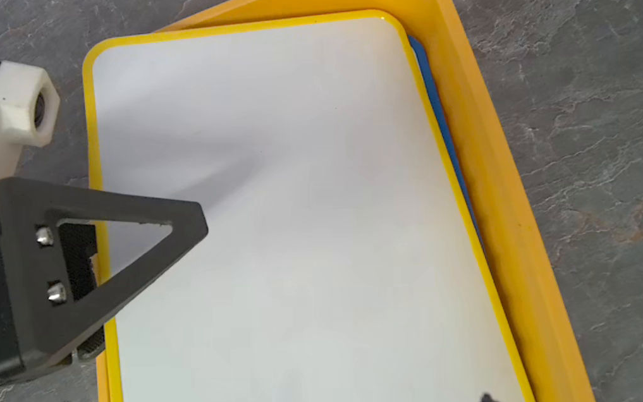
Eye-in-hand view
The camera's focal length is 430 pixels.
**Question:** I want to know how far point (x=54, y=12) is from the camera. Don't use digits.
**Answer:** Sixteen inches.

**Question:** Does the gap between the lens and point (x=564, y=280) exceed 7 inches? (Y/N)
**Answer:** Y.

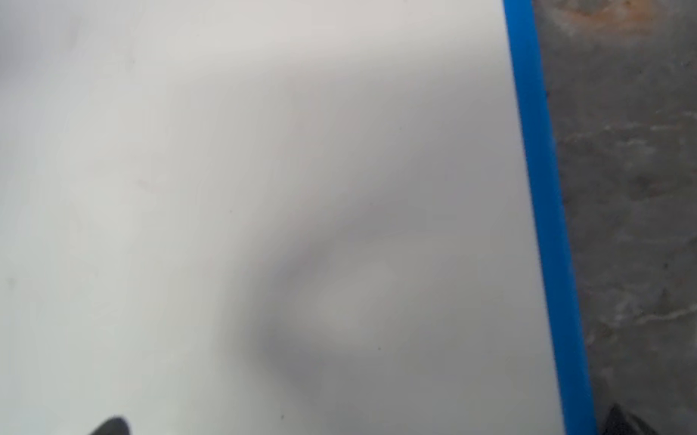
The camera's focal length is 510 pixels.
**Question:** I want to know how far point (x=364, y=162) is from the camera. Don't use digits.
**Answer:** Four inches.

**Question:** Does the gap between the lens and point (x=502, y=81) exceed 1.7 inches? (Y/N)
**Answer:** Y.

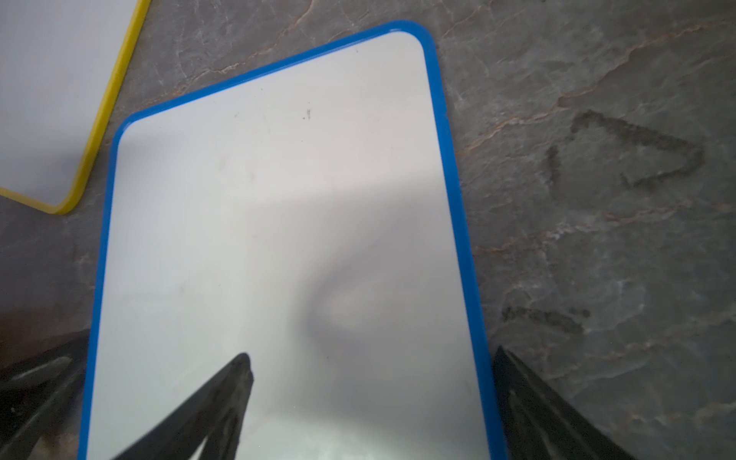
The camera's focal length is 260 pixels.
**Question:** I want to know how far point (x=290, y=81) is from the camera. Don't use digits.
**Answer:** Six inches.

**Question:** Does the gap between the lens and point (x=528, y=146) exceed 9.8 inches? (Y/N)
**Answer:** N.

